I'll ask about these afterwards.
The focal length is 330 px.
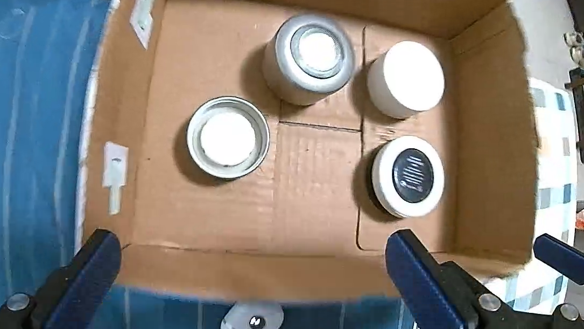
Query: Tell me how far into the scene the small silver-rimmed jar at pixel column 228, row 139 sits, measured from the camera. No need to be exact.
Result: about 26 centimeters
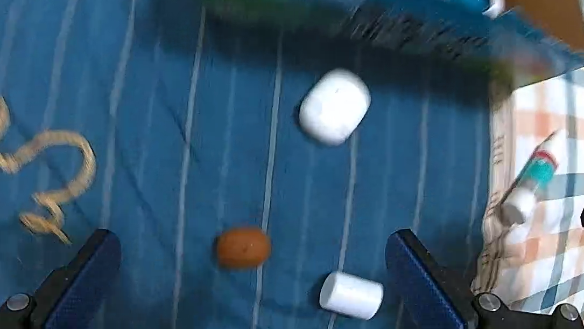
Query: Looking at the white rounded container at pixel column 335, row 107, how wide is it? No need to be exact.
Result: about 5 centimeters
